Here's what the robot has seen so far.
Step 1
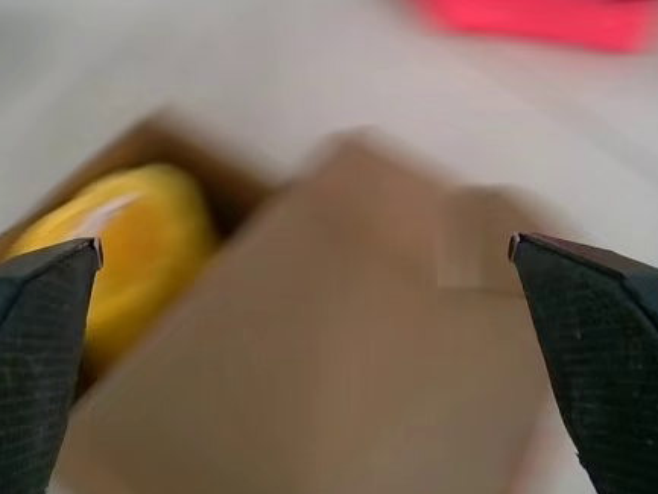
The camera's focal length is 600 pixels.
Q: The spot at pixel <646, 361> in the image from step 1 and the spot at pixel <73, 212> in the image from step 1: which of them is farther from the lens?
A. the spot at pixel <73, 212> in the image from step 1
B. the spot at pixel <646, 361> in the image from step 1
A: A
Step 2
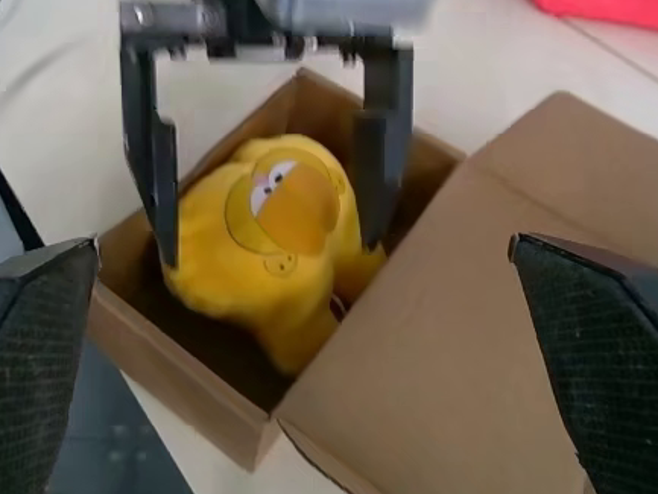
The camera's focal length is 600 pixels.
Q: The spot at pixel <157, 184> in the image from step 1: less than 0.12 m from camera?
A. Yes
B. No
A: B
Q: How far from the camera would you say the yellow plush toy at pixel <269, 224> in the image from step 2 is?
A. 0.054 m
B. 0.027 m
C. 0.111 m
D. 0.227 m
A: D
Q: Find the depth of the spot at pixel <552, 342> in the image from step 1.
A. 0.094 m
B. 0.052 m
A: A
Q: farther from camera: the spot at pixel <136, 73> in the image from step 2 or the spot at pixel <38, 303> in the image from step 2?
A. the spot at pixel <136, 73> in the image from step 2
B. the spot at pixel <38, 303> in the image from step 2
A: A
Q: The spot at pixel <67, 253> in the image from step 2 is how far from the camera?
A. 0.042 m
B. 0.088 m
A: B
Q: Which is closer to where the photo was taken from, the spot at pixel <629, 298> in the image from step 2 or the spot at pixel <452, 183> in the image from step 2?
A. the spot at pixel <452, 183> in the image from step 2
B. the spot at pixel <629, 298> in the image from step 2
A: B
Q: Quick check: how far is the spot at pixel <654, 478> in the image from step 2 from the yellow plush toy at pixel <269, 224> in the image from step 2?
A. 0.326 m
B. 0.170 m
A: B
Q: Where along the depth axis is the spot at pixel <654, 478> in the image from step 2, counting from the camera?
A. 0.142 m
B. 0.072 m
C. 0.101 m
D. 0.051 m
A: B
